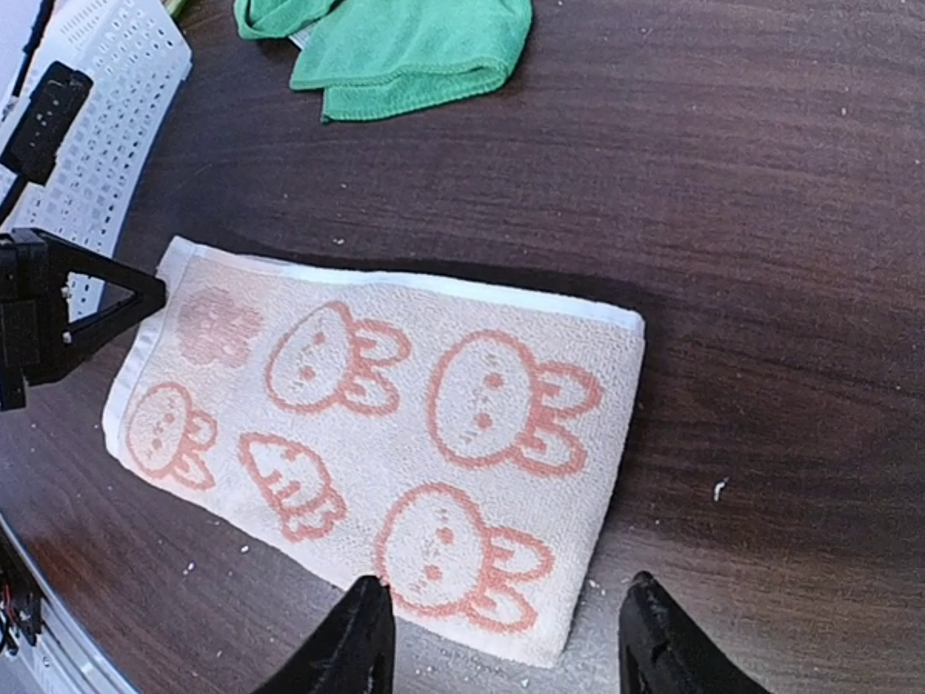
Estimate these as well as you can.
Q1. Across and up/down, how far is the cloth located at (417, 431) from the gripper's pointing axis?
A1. 3.1 centimetres to the left; 2.7 centimetres down

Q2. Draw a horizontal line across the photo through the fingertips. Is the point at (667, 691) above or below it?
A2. below

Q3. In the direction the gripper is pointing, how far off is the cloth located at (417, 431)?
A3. 9.6 centimetres

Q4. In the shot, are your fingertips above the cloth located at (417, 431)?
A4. no

